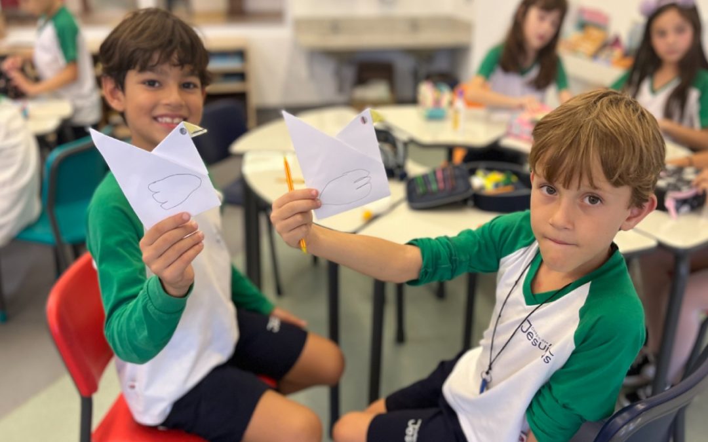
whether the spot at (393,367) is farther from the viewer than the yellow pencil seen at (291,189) Yes.
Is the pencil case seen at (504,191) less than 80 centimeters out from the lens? No.
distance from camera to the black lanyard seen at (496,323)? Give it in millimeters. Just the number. 1341
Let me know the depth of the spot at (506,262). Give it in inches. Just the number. 52.9
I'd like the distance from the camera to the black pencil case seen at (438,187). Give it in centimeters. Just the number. 185.4
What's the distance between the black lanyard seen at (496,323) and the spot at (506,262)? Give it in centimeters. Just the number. 9.5
